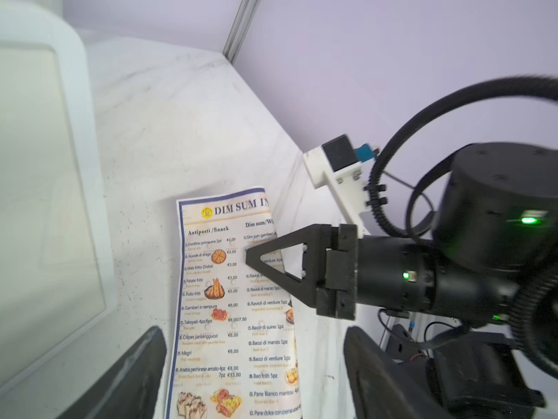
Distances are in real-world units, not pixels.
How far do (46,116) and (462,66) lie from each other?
594 millimetres

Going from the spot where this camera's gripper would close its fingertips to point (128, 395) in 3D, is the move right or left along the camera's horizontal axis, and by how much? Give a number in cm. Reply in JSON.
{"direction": "left", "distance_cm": 3.7}

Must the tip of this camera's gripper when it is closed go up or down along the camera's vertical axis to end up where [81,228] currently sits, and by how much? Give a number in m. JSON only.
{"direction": "up", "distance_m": 0.039}

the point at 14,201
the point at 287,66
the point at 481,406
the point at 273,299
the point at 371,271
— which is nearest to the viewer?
the point at 14,201

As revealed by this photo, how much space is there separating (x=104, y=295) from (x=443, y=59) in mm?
623

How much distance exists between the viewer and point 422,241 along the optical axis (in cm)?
20.0

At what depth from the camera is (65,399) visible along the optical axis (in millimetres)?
167

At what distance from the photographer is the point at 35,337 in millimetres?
150

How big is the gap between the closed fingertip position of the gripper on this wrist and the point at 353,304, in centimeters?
10.2

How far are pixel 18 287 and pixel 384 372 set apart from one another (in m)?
0.182

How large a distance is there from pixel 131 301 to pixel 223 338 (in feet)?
0.326

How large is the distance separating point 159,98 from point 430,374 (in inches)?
21.92

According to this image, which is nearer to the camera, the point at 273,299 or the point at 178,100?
the point at 273,299

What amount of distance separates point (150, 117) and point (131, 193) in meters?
0.153

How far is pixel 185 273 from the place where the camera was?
256mm

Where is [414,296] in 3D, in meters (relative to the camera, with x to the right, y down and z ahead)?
(0.101, 0.062, 0.188)

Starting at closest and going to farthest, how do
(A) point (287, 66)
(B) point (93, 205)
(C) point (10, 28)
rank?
(C) point (10, 28) < (B) point (93, 205) < (A) point (287, 66)

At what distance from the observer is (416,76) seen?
1.610ft

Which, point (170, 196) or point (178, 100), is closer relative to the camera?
point (170, 196)

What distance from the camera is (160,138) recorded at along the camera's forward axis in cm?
35.9

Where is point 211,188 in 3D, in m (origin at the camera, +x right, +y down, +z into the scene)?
(-0.109, -0.032, 0.365)

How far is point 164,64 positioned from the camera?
1.537ft

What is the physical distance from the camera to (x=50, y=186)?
10.4 centimetres

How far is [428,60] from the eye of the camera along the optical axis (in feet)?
1.553

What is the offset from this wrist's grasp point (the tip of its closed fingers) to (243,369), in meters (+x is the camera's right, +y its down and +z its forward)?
(-0.025, 0.088, 0.119)

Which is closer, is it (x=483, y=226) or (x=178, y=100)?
(x=483, y=226)

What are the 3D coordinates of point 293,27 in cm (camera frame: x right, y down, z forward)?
(3.3, -42.6, 58.5)
